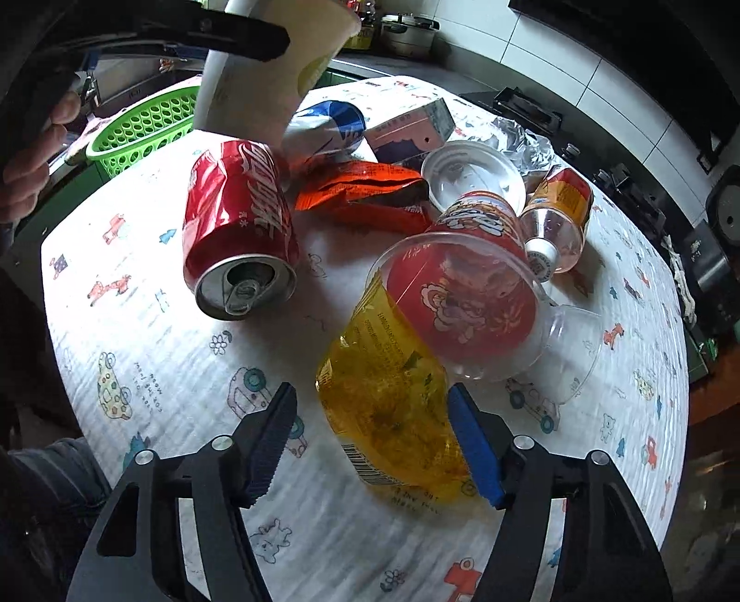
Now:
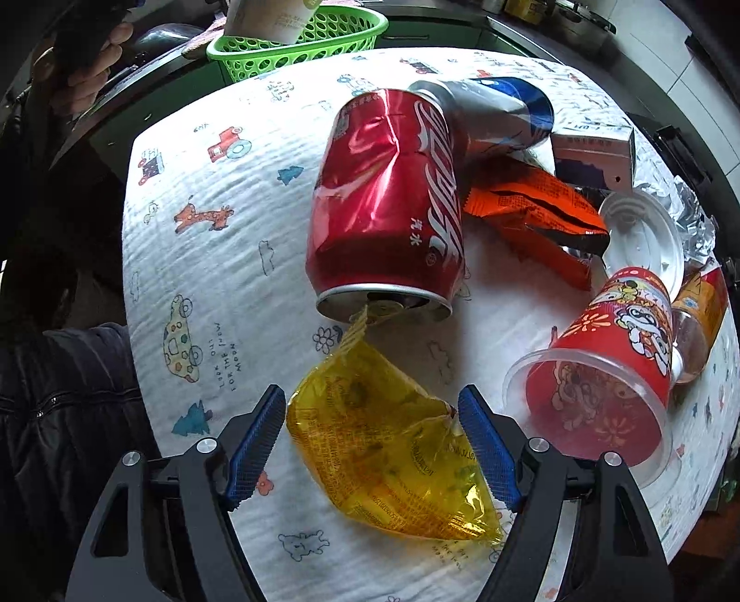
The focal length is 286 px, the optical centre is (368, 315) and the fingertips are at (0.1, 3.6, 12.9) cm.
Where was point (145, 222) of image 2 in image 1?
[65, 307]
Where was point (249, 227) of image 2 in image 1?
[145, 283]
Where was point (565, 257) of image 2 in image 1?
[397, 214]
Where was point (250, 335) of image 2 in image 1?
[163, 362]
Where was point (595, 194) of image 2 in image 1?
[415, 162]
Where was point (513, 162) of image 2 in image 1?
[333, 165]
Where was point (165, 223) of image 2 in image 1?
[81, 303]
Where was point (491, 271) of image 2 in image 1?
[340, 252]
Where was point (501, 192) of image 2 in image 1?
[325, 188]
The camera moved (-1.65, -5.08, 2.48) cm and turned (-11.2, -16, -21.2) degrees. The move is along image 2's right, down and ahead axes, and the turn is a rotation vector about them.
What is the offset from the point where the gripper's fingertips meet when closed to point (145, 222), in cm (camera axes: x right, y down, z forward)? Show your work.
Match in image 1: (65, 307)
Lens distortion: too large to triangulate
Estimated depth ≈ 15.6 cm
Right of the camera ≈ -16.7 cm
Down from the camera ≈ -6.9 cm
Offset = (right, down, depth) − fingertips = (-16.7, -6.9, 15.6) − (0.1, 3.6, 12.9) = (-16.8, -10.5, 2.7) cm
Between the fingers? no
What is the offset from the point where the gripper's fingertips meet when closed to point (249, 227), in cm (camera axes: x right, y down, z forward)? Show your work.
Match in image 1: (145, 283)
Lens distortion: too large to triangulate
Estimated depth ≈ 15.6 cm
Right of the camera ≈ -7.2 cm
Down from the camera ≈ -5.3 cm
Offset = (right, down, depth) − fingertips = (-7.2, -5.3, 15.6) − (0.1, 3.6, 12.9) = (-7.3, -8.9, 2.7) cm
Between the fingers? no
